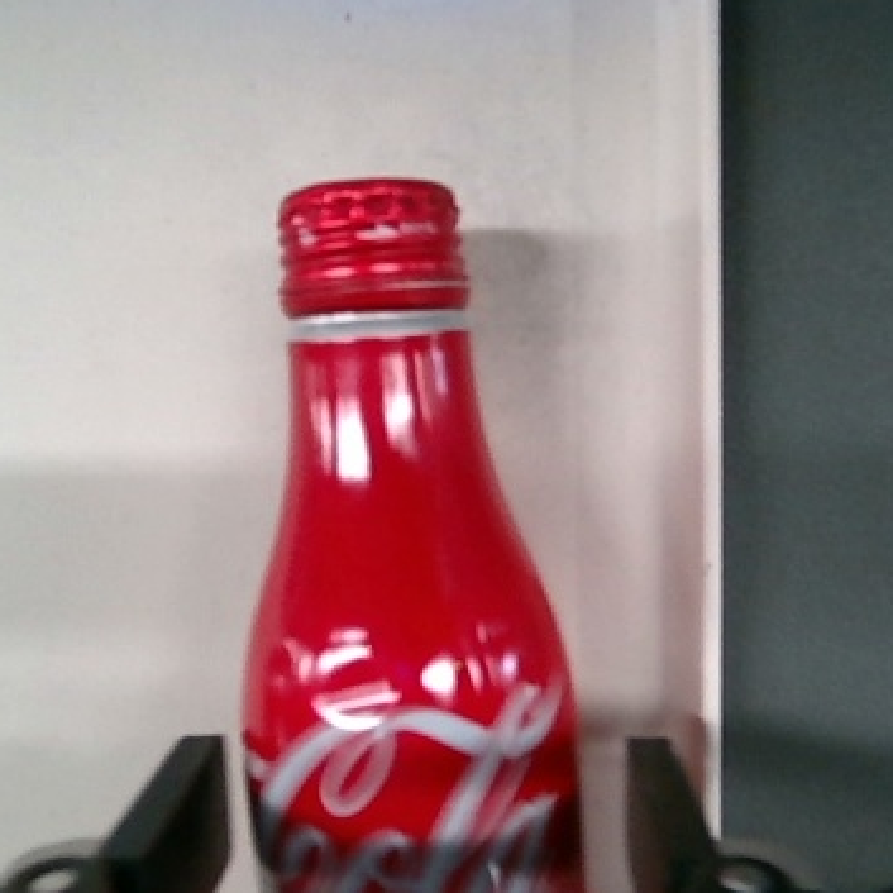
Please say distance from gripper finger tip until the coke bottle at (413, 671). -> about 2.9 centimetres
